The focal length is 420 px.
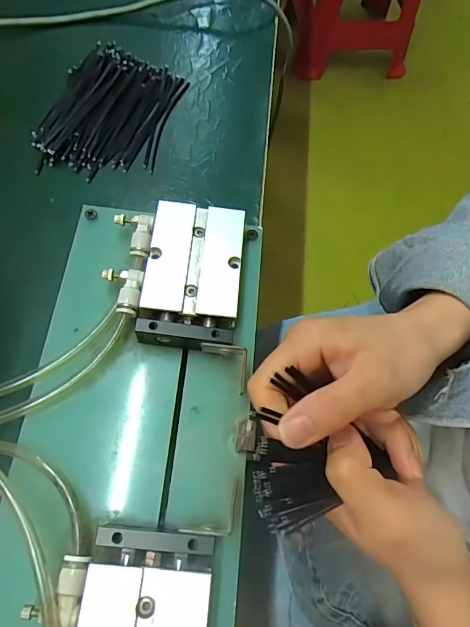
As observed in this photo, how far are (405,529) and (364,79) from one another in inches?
66.52

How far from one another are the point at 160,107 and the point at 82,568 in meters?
0.31

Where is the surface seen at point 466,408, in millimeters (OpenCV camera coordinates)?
(118, 49, 213)

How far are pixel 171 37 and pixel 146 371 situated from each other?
299mm

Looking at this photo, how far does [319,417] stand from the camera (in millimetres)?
193

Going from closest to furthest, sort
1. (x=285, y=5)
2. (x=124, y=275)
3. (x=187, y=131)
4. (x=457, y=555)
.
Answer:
(x=457, y=555) < (x=124, y=275) < (x=187, y=131) < (x=285, y=5)

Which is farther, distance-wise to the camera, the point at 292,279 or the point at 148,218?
the point at 292,279

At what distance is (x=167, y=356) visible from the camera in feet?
0.79

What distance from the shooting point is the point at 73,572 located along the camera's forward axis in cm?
18.5

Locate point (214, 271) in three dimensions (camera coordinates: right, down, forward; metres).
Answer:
(-0.012, -0.024, 0.243)

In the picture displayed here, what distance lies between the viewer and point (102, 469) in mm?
217

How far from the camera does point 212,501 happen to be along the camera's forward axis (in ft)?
0.70

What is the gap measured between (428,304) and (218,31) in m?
0.30

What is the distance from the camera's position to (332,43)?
4.450 ft

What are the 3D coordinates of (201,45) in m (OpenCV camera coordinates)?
(-0.029, -0.228, 0.357)

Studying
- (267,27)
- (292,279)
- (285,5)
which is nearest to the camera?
(267,27)

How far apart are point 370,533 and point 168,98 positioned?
1.071ft

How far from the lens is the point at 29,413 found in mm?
220

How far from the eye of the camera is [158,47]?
1.168 feet

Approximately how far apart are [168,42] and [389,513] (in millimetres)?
387

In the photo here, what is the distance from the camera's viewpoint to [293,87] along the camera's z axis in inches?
53.74

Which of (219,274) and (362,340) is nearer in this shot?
(362,340)

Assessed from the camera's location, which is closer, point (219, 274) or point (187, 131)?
point (219, 274)
